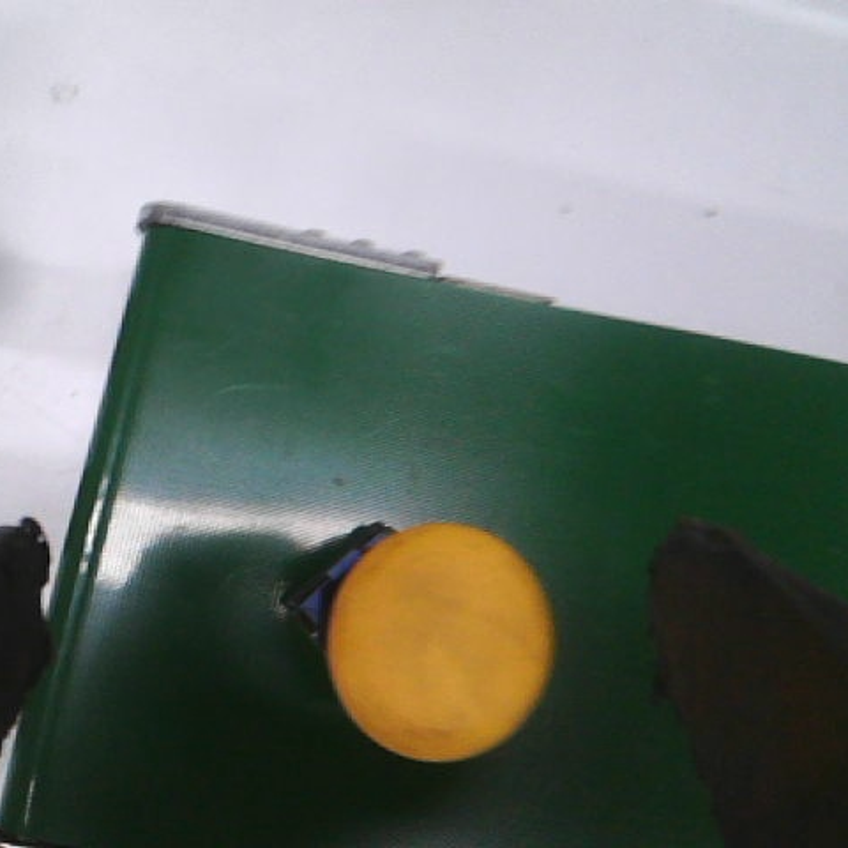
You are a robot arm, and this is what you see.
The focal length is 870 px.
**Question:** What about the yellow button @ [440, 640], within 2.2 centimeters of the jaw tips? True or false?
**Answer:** false

